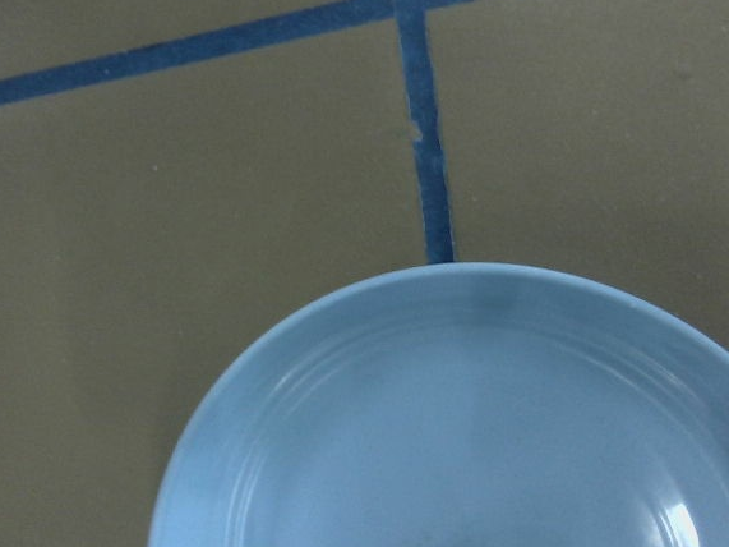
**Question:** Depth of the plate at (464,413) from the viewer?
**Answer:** 187 mm

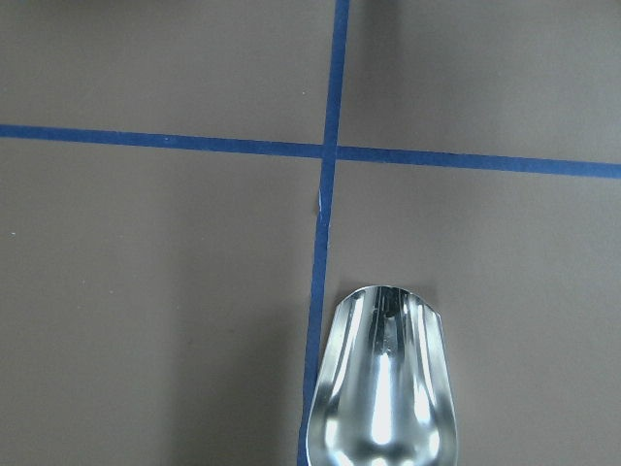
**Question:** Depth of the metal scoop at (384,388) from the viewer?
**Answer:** 307 mm

